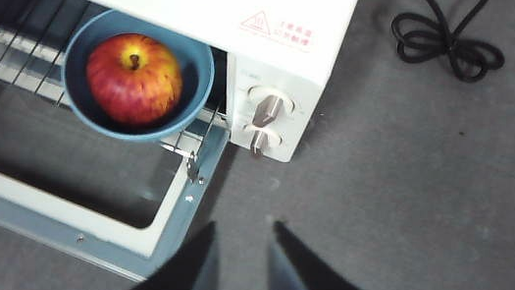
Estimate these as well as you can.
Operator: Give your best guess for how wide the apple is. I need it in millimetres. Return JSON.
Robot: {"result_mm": 70}
